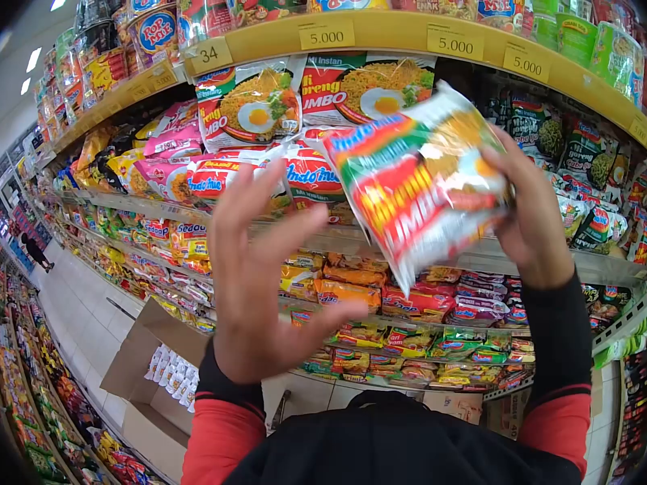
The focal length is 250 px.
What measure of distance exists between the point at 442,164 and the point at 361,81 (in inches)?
5.24

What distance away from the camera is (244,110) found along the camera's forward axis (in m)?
0.240

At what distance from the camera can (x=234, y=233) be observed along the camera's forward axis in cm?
12.1

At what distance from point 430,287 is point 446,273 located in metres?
0.041

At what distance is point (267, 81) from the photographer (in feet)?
0.711

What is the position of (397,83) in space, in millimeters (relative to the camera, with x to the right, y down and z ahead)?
(73, -158, 202)

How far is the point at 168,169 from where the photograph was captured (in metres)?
0.311

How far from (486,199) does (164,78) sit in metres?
0.386

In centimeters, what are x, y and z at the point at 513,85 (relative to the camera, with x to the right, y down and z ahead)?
(30.3, -25.2, 24.8)

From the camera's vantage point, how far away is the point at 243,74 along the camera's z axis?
0.718 feet

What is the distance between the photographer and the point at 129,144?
0.409 meters

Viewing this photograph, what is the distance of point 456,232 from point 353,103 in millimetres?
172

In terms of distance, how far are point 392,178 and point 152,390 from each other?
3.970 feet

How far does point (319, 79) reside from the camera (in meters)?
0.222

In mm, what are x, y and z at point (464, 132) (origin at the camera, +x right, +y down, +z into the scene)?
(108, -85, 155)

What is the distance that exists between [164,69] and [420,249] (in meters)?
0.351

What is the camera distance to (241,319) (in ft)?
0.398

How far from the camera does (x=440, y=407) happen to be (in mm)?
879
